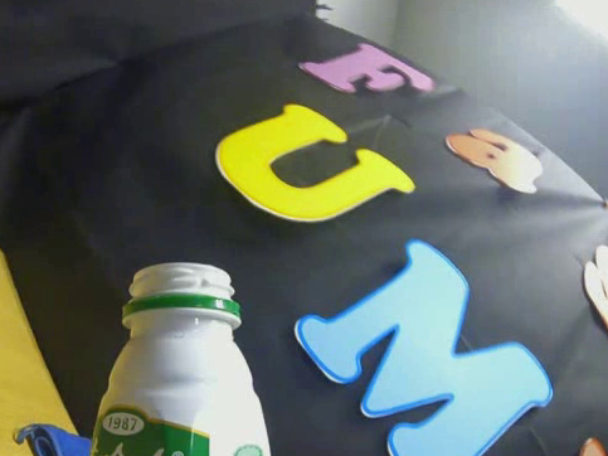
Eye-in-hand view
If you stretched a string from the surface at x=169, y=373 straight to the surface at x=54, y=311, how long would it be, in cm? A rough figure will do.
Approximately 57 cm.

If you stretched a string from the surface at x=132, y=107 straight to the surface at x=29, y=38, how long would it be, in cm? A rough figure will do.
Approximately 37 cm.

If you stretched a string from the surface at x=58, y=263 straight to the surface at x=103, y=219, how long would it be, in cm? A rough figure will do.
Approximately 11 cm.

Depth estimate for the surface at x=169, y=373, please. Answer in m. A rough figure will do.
Approximately 0.09 m.

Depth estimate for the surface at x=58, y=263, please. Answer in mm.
Approximately 560 mm.

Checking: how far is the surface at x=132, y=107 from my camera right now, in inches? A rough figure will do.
Approximately 28 in.

